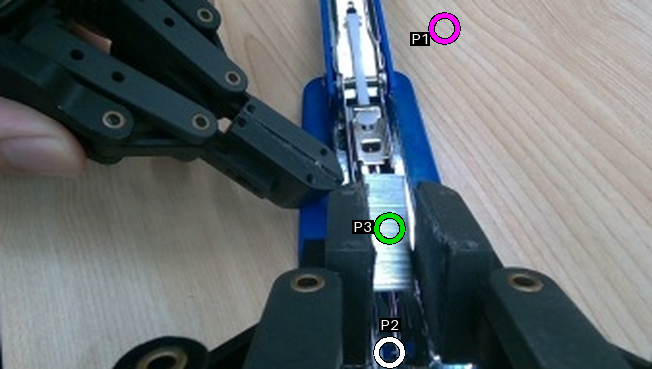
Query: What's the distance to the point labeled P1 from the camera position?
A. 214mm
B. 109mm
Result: A. 214mm
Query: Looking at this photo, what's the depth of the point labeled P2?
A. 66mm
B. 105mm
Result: B. 105mm
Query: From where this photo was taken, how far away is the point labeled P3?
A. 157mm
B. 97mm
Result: B. 97mm
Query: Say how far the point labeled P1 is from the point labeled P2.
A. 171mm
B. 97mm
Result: A. 171mm
